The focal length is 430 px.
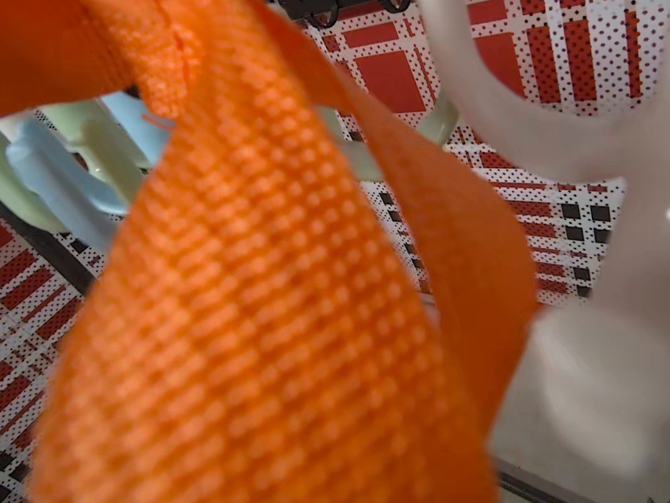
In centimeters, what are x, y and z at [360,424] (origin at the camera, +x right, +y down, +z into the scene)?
(0.3, 1.6, 4.7)

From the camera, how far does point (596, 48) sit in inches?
12.09

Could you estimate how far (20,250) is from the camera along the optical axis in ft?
2.44

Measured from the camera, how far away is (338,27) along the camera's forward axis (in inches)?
17.43

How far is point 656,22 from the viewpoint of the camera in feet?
0.89

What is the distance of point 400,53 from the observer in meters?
0.42

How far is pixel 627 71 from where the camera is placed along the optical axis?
307 mm

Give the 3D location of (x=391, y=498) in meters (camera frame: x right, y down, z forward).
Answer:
(0.006, 0.022, 0.045)

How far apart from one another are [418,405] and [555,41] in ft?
1.22

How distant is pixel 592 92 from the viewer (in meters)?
0.34

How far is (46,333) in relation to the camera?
784 mm

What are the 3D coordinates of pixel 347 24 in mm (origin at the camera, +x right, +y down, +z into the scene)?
(15, -222, 432)

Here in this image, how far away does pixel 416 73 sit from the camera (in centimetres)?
42.8
